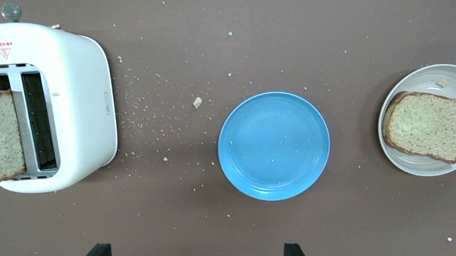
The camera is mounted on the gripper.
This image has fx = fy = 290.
> Someone who gets it right says the toaster is on which side of the gripper in the camera view, right or left? Format: JSON
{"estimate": "left"}
> If a plan requires the toaster to be right of the gripper in the camera view, is that requirement met? Format: JSON
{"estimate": "no"}
